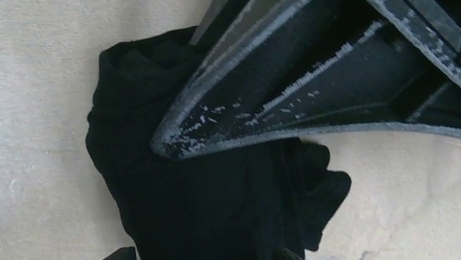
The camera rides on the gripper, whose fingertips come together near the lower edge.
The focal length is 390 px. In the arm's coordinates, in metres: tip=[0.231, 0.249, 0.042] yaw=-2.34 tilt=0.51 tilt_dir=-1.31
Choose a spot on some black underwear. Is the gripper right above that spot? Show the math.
Black underwear: at (200, 234)
Going straight down, the gripper lands at: (200, 249)
Gap right in the picture ≈ -0.001 m
Gap up in the picture ≈ 0.006 m
Picture right, in the arm's axes = (cos(yaw), sin(yaw)) = (cos(-2.34), sin(-2.34)) = (-0.696, -0.718)
Picture up, in the arm's axes = (-sin(yaw), cos(yaw)) = (0.718, -0.696)
Move = gap right * picture right + gap up * picture up = -0.001 * (-0.696, -0.718) + 0.006 * (0.718, -0.696) = (0.005, -0.003) m
Goal = tip + move = (0.231, 0.249) + (0.005, -0.003) = (0.236, 0.246) m
Length of the move = sqrt(0.005^2 + (-0.003)^2) = 0.006 m
Lined up (within 0.02 m)? 0.006 < 0.02, so yes
